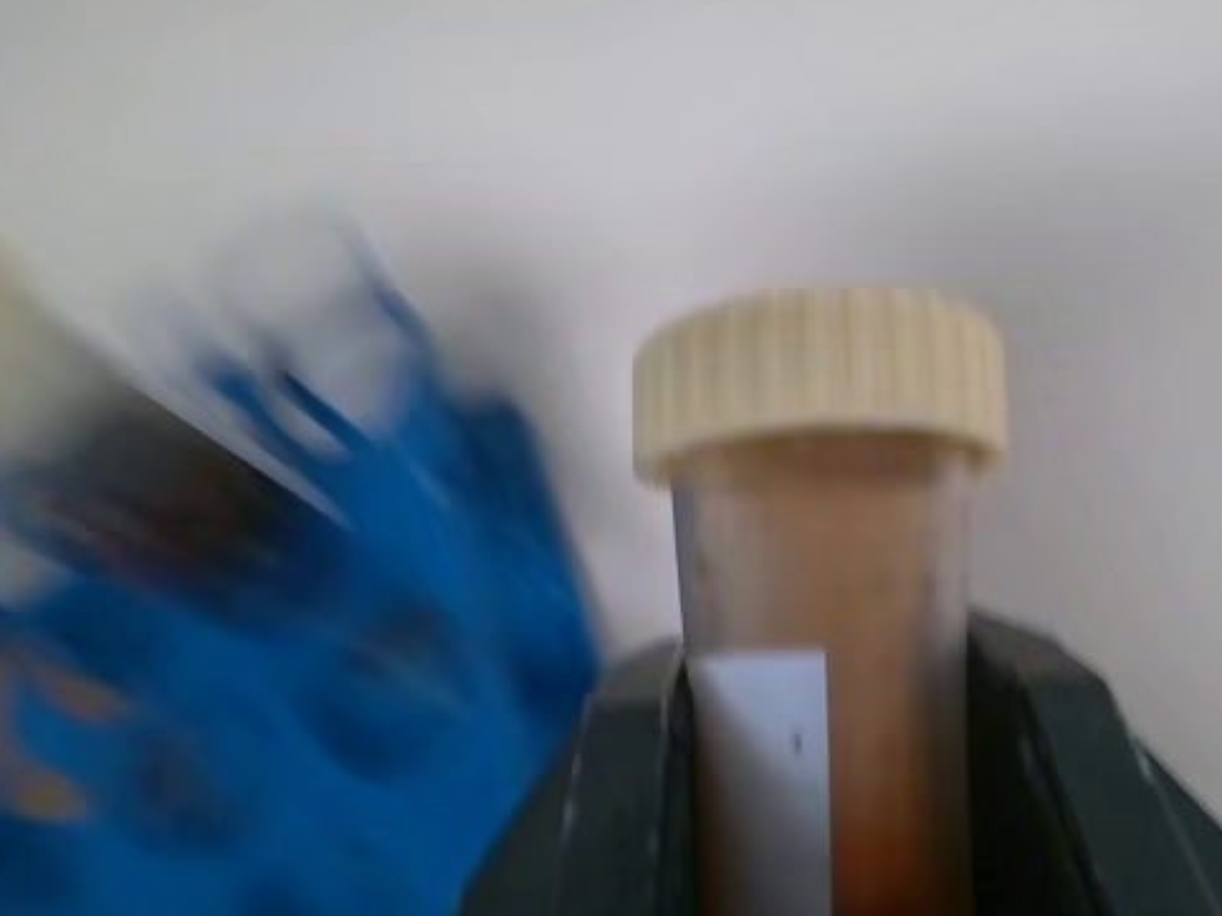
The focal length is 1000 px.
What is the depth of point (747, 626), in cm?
8.0
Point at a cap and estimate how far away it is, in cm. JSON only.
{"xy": [775, 363], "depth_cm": 7.5}
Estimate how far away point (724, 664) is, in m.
0.081
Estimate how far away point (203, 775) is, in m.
0.143
